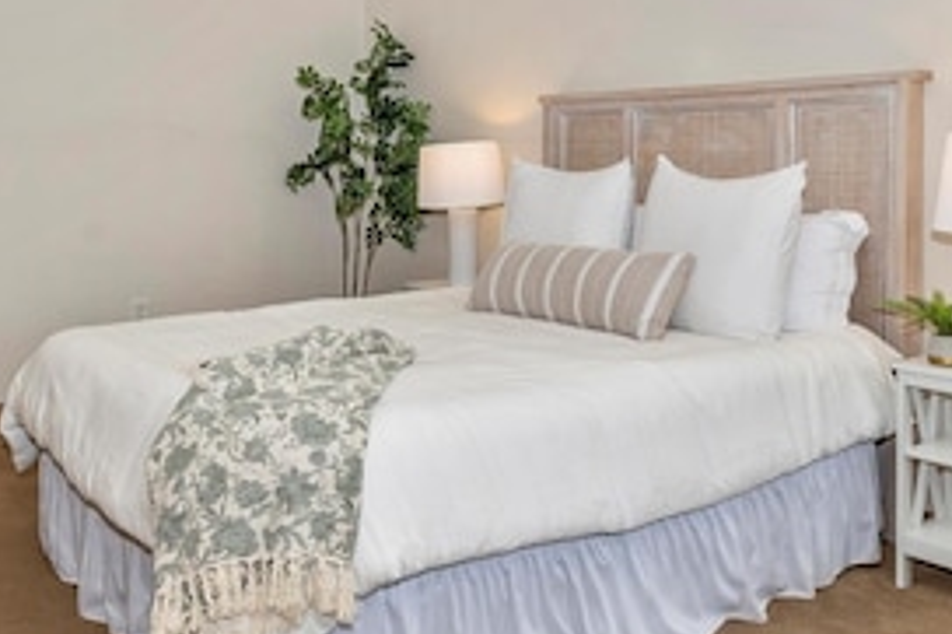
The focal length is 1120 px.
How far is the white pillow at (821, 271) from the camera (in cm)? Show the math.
Opposite edges: (837, 210), (810, 331)
Physical size ≈ 39.5 cm
Size in the image = √((837 − 810)² + (331 − 210)²) = 124 px
Distance from the camera = focal length × physical size ÷ size in the image = 1120 × 39.5 ÷ 124 = 356.8 cm
